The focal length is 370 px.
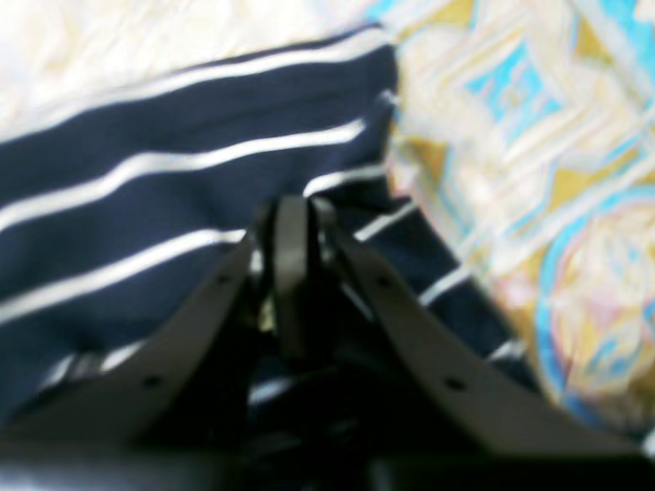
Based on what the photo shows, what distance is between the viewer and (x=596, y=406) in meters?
0.122

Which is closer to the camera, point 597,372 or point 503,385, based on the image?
point 503,385

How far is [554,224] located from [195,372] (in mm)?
117

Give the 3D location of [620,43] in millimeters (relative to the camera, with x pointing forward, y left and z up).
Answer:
(130, -97, 67)

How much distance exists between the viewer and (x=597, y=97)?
0.421ft

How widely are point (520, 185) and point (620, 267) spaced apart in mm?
41

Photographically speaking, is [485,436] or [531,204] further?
[531,204]

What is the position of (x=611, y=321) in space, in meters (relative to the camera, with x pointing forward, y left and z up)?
(0.124, -0.090, -0.024)

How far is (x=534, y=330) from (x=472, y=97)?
0.077m

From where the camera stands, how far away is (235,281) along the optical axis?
3.29 inches

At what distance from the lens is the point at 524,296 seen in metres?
0.122

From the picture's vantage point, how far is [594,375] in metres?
0.123

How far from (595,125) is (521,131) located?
0.025 meters

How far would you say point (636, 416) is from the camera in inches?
4.89

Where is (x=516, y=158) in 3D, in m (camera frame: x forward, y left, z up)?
(0.125, -0.061, 0.028)

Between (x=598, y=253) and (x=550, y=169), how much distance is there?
0.031 metres

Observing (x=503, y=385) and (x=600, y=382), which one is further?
(x=600, y=382)

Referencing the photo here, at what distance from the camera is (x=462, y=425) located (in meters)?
0.050

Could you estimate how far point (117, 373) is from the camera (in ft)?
0.187

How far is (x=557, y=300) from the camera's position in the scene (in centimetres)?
12.3

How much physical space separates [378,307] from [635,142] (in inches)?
4.54
